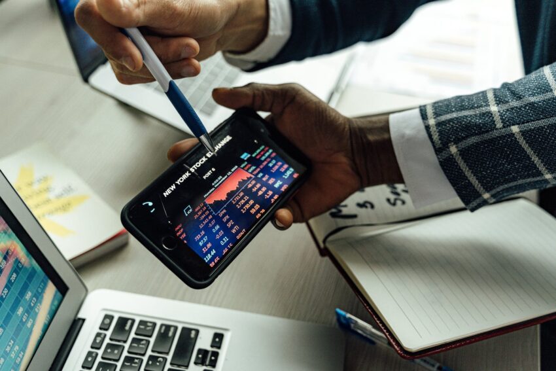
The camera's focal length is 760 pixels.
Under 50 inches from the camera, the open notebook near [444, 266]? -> yes
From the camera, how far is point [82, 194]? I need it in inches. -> approx. 27.5 inches
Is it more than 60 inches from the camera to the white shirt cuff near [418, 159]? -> no
